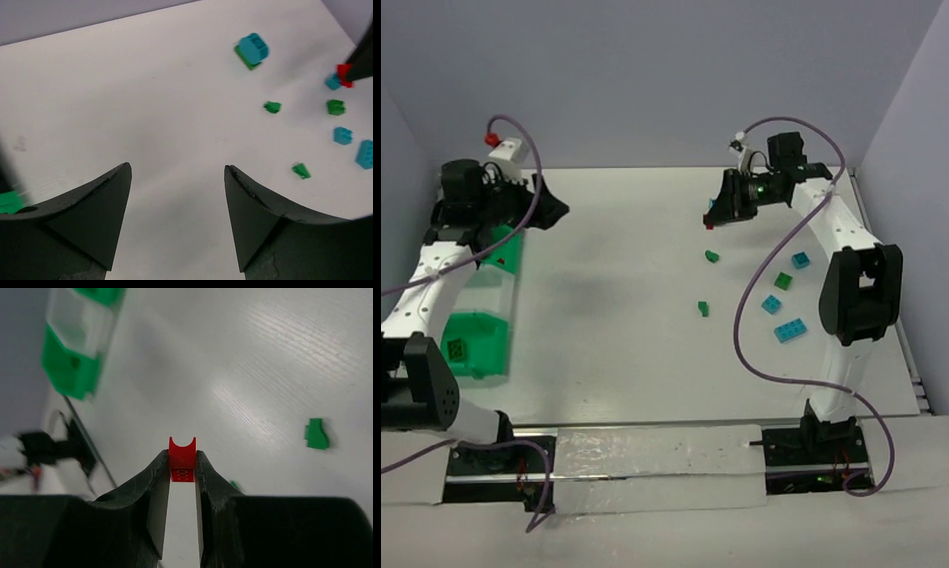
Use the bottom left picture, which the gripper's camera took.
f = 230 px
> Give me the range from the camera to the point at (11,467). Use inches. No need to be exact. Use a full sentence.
In this image, the depth of the point at (11,467) is roughly 21 inches.
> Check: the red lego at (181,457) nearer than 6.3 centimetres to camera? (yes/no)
No
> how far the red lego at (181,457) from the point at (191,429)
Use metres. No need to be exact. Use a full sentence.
The direct distance between the red lego at (181,457) and the point at (191,429) works out to 0.25 metres.
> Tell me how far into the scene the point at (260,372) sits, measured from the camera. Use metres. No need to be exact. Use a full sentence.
The distance between the lens and the point at (260,372) is 0.29 metres.
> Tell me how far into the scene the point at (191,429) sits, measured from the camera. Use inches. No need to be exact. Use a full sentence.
The point at (191,429) lies at roughly 15 inches from the camera.
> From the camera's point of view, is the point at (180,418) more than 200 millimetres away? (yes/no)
Yes
